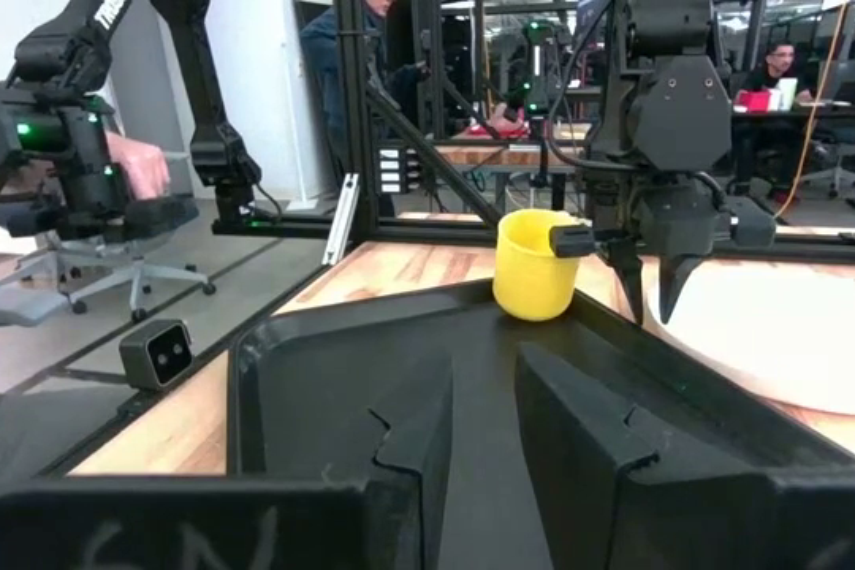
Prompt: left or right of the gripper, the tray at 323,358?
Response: Left, no doubt.

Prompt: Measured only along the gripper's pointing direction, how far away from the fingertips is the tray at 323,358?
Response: I'd say 32.1 cm.

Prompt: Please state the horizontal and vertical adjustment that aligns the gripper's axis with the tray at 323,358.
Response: Go 12.4 cm to the left and 17.3 cm down.

